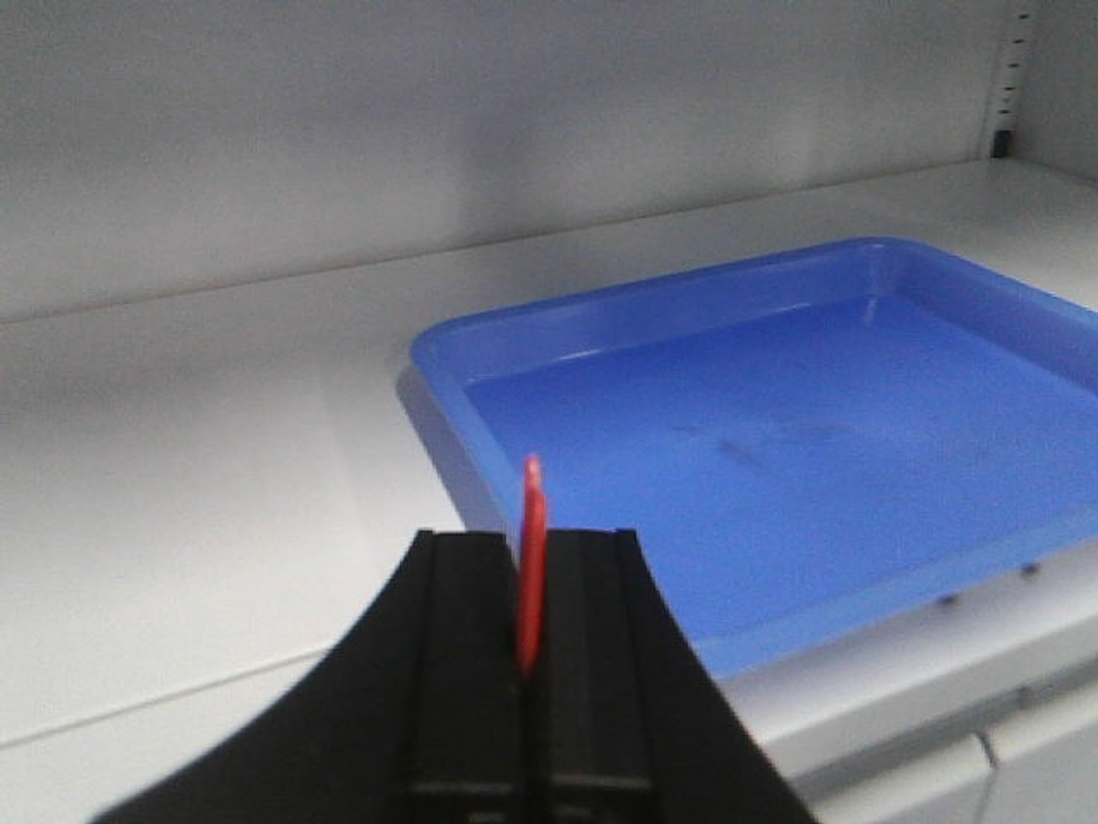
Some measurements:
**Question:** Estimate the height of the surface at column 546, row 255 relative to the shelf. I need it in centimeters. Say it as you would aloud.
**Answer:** zero centimetres

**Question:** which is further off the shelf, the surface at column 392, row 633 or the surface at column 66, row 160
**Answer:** the surface at column 392, row 633

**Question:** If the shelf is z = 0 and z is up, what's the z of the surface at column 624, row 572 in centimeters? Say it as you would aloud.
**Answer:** sixteen centimetres

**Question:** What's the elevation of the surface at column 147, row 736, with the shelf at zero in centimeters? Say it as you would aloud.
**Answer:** zero centimetres

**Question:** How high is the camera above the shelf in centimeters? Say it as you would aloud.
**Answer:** twenty-three centimetres

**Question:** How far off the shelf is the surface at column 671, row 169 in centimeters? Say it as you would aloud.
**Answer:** three centimetres

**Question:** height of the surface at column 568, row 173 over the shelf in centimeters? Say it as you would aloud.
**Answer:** four centimetres

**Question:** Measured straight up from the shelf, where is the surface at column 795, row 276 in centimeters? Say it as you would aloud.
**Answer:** two centimetres

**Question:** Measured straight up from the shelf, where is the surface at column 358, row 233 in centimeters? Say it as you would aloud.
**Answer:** two centimetres

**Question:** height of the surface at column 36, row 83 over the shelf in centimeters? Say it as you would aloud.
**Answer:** fourteen centimetres

